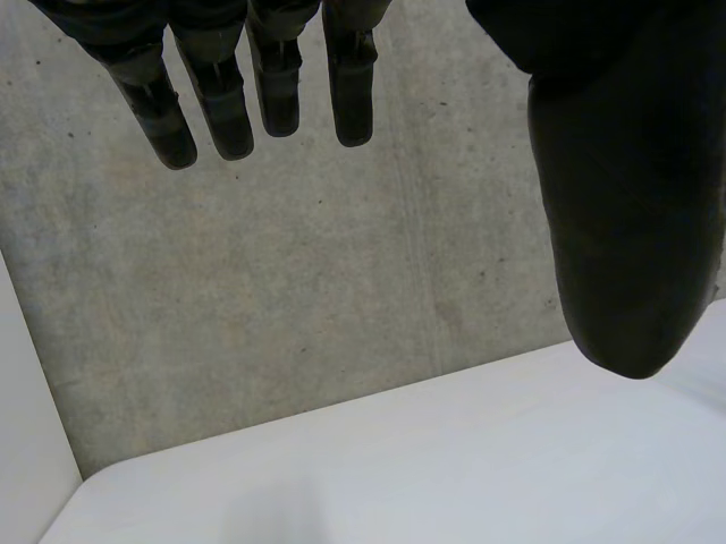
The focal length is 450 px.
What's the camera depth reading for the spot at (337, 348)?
About 70.3 centimetres from the camera.

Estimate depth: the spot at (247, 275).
66.0 centimetres, roughly.

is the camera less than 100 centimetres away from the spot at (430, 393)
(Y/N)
Y

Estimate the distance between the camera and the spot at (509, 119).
Close to 69.7 centimetres.

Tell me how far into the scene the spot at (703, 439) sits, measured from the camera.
Roughly 45.9 centimetres from the viewpoint.

